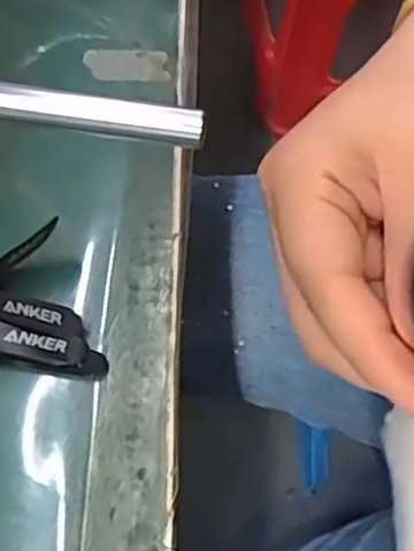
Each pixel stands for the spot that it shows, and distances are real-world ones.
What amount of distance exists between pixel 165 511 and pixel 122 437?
27 millimetres

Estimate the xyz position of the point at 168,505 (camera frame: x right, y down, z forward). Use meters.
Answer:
(-0.012, 0.074, 0.252)

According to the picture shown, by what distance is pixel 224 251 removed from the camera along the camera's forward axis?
19.13 inches

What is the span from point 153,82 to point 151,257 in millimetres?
74

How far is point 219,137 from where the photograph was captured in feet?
3.605

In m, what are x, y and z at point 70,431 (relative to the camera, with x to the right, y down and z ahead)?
(-0.047, 0.053, 0.261)

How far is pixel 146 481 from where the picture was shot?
0.254 metres

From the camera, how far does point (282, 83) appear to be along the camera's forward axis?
986 millimetres

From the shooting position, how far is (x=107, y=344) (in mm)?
264

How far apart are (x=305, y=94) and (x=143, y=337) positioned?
794 mm

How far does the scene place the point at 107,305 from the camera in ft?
0.876

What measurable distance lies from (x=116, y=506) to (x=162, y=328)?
0.196 feet

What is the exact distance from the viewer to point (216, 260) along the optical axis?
48.5 cm

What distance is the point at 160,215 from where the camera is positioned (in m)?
0.277

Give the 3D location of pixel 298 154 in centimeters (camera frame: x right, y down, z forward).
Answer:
(2.5, -3.4, 19.6)

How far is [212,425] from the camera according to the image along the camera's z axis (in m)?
0.686

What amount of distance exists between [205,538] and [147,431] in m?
0.442
